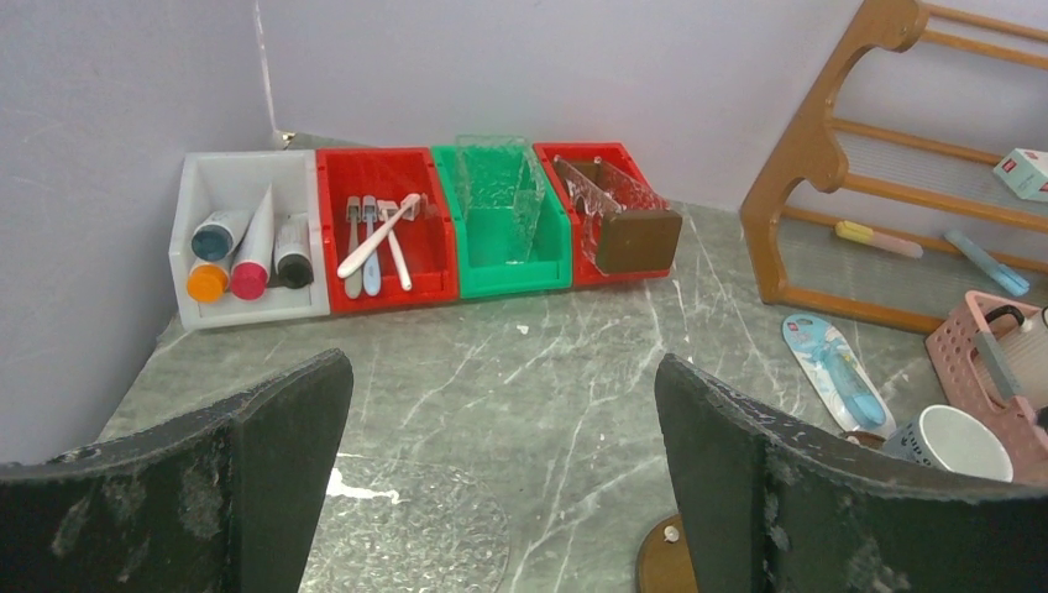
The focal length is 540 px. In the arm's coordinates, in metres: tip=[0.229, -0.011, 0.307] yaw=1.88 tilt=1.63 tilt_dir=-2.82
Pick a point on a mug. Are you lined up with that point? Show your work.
Mug: pixel (944, 439)
Where the gripper would land if lowered straight down: below the picture
Offset right in the picture ≈ 0.384 m
Offset up in the picture ≈ 0.117 m
Picture right, in the arm's axes = (cos(yaw), sin(yaw)) = (cos(1.88), sin(1.88)) = (-0.304, 0.953)
Picture up, in the arm's axes = (-sin(yaw), cos(yaw)) = (-0.953, -0.304)
Move = offset right × picture right + offset up × picture up = 0.384 × (-0.304, 0.953) + 0.117 × (-0.953, -0.304) = (-0.228, 0.330) m
Goal = tip + move = (0.229, -0.011) + (-0.228, 0.330) = (0.001, 0.319) m
Distance to move = √((-0.228)² + 0.330²) = 0.401 m
Lined up (within 0.02 m)? 0.401 ≥ 0.02, so no
